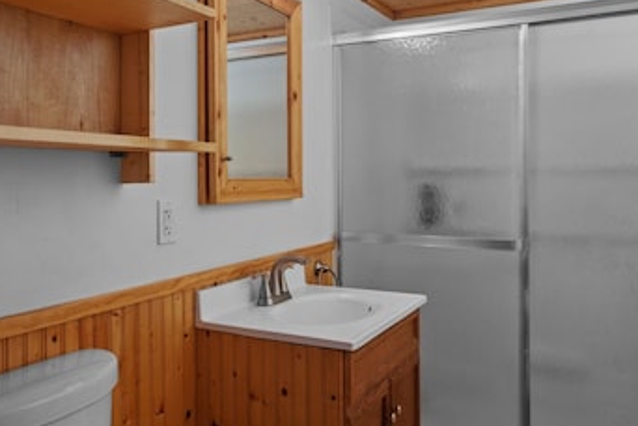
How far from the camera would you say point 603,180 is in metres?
2.33

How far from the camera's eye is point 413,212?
2668mm

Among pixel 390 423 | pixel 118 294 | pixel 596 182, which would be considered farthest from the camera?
pixel 596 182

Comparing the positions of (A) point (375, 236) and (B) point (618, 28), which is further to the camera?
(A) point (375, 236)

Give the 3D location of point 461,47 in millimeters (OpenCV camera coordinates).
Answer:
(588, -689, 2517)

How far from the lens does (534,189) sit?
244 cm

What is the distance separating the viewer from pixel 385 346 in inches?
75.0

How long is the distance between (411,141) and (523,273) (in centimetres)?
71

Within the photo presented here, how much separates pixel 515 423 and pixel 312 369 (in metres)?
1.24

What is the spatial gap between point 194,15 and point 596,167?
165 centimetres

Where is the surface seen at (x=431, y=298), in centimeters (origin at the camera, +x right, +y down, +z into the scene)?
(48, 36, 264)

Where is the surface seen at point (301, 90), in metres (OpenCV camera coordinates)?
(-0.07, -0.49, 2.40)

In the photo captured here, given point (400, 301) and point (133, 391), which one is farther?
point (400, 301)

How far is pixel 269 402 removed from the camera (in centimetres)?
175

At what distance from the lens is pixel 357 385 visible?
169 centimetres

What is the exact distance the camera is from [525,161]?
245 cm

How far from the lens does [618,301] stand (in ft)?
7.67

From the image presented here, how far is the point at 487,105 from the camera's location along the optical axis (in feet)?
8.20

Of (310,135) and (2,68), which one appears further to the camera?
(310,135)

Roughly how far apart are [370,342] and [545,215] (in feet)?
3.44

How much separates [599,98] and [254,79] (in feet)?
4.26

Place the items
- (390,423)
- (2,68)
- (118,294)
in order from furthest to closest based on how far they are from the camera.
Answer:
1. (390,423)
2. (118,294)
3. (2,68)

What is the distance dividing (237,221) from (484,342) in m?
1.19
